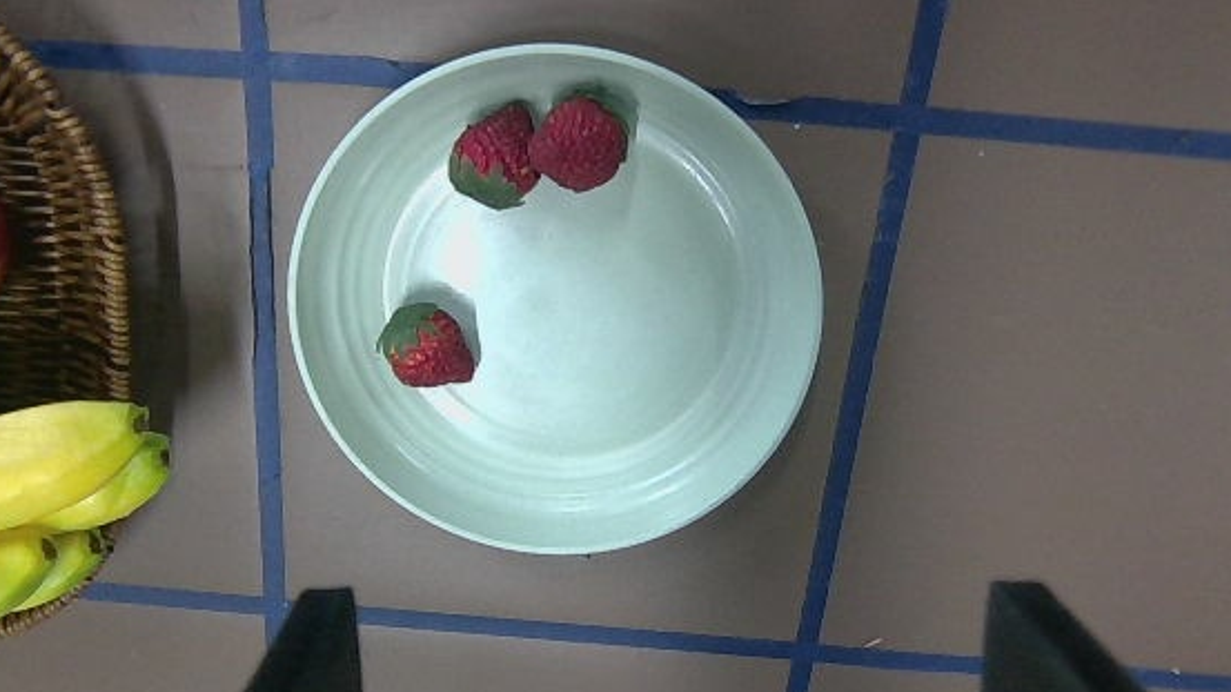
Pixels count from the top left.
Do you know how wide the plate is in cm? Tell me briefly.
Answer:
19.5 cm, roughly.
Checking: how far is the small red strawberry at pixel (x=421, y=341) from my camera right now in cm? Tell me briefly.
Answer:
Approximately 38.2 cm.
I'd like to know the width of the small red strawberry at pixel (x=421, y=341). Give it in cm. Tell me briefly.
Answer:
2.9 cm wide.
